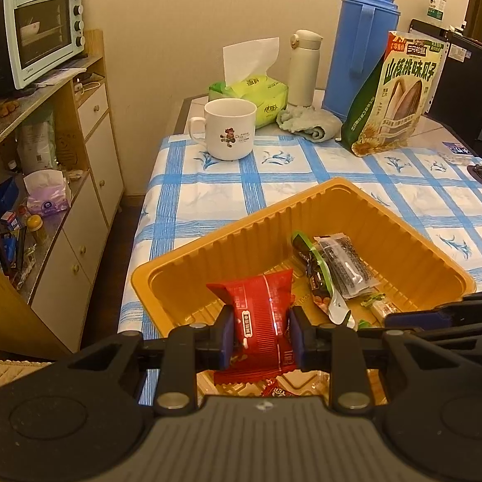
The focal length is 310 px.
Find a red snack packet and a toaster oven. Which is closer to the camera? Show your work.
Red snack packet: at (262, 311), depth ≈ 14.6 cm
Toaster oven: at (45, 29), depth ≈ 61.8 cm
Comparison: 14.6 < 61.8
Closer to the camera: red snack packet
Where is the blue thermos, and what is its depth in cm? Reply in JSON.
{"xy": [367, 46], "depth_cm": 48.3}
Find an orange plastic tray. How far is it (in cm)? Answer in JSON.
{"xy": [231, 236], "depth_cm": 29.0}
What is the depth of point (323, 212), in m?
0.364
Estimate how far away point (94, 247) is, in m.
1.029
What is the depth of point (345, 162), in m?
0.528
